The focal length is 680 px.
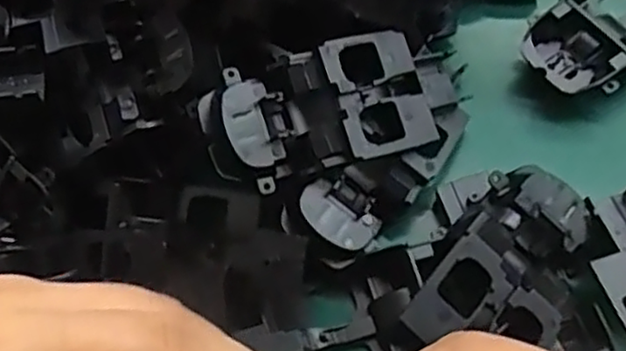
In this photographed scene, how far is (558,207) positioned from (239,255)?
0.111 meters

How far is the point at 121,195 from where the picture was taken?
251 mm

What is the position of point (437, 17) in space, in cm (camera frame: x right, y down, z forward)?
(5.1, -6.5, 28.4)

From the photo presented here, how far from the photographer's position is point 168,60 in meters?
0.239

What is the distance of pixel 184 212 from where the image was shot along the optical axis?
0.255 metres

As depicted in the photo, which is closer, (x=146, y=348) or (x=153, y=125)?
(x=146, y=348)

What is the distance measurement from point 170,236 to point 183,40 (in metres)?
0.073

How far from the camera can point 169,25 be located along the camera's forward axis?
23.4cm

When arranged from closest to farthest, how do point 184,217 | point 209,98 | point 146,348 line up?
point 146,348, point 209,98, point 184,217

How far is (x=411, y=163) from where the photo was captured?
0.252m

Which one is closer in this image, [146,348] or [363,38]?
[146,348]

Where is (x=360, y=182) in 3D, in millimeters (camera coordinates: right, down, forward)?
(18, 2, 255)

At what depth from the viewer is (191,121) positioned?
9.56 inches

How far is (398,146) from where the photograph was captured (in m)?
0.244

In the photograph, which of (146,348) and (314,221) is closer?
(146,348)

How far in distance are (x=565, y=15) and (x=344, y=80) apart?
0.102 meters

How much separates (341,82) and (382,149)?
0.090 ft

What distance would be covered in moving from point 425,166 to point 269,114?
6.2 centimetres

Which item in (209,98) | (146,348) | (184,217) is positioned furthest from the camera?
(184,217)

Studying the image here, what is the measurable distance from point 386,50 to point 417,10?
0.036 m

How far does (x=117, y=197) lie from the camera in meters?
0.251

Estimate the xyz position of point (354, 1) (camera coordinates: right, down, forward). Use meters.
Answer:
(0.015, -0.063, 0.246)

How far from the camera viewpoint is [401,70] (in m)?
0.251
